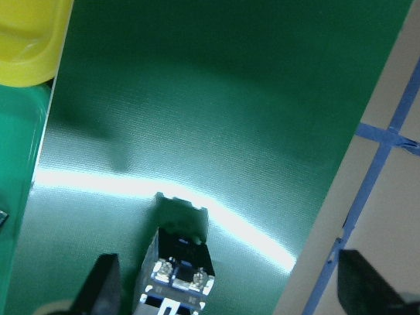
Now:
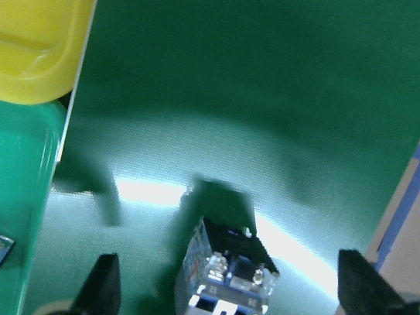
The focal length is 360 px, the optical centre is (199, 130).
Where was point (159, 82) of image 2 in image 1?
[130, 63]
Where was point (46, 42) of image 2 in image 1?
[36, 32]
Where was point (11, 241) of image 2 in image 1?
[5, 214]
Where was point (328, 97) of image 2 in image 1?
[277, 77]
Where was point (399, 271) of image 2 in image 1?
[363, 247]
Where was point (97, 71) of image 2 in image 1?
[76, 54]
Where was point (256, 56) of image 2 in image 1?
[214, 41]
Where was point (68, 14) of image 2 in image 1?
[56, 7]
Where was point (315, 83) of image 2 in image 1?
[266, 66]
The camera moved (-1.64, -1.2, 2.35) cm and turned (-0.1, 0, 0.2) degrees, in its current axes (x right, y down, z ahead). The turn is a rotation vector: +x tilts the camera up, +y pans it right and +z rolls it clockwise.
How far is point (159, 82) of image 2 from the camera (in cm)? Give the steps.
Same point in image 1: (130, 63)
Lens distortion: small
Without the rotation = (130, 63) rotated by (0.1, 0, -0.2) degrees = (130, 63)
Disparity in x = 130 - 159 = -29 px
Pixels from centre = 130 - 199 = -69 px
Depth = (focal length × move right - pixels from centre × move ahead) / disparity = (360 × (-1.64) - (-69) × 2.35) / (-29) = (-590.4 - (-162.15)) / (-29) = -428.25 / (-29) = 14.8 cm
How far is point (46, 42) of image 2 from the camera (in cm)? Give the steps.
Same point in image 1: (36, 32)
Lens distortion: small
Without the rotation = (36, 32) rotated by (0.1, 0, -0.2) degrees = (36, 32)
Disparity in x = 36 - 46 = -10 px
Pixels from centre = 36 - 199 = -163 px
Depth = (focal length × move right - pixels from centre × move ahead) / disparity = (360 × (-1.64) - (-163) × 2.35) / (-10) = (-590.4 - (-383.05)) / (-10) = -207.35 / (-10) = 20.7 cm
